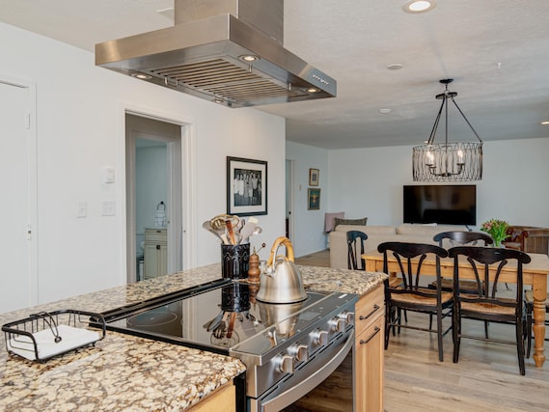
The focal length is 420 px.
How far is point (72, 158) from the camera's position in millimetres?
3093

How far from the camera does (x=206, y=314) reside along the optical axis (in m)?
1.53

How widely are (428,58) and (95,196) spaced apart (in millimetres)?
2793

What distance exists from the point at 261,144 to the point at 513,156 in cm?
570

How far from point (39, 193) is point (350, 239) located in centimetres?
266

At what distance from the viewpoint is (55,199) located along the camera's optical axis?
9.83ft

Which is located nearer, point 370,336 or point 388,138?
point 370,336

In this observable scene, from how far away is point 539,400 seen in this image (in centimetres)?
260

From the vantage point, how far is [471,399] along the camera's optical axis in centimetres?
263

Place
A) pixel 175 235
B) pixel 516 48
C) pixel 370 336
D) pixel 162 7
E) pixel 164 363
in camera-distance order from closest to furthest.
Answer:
pixel 164 363 < pixel 370 336 < pixel 162 7 < pixel 516 48 < pixel 175 235

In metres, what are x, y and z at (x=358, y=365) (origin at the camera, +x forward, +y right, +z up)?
(1.84, 0.37, -0.70)

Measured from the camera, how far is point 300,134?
747 cm

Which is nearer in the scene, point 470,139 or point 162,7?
point 162,7

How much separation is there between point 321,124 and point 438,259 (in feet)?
11.9

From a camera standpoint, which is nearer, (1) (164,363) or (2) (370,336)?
(1) (164,363)

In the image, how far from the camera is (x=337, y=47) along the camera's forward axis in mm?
3054

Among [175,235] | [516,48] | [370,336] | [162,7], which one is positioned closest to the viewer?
[370,336]

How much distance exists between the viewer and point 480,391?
275cm

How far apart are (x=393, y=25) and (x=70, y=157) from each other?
7.83 feet

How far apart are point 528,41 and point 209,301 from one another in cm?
281

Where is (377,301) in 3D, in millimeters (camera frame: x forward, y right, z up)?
(2131, 523, -484)

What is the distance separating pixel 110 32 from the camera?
2844 mm

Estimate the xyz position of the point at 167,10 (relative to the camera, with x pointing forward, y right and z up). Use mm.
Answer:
(2469, -620, 1135)
